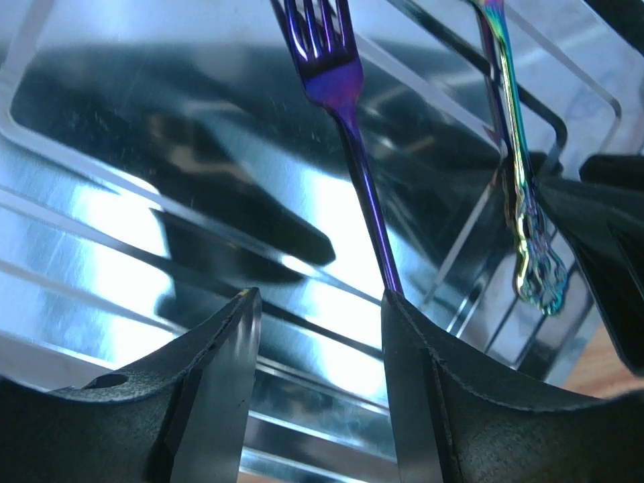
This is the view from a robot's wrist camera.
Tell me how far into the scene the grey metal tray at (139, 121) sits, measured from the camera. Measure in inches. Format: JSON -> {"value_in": 5.9}
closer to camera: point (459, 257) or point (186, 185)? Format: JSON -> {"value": "point (186, 185)"}
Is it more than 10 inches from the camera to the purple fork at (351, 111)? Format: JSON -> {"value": false}
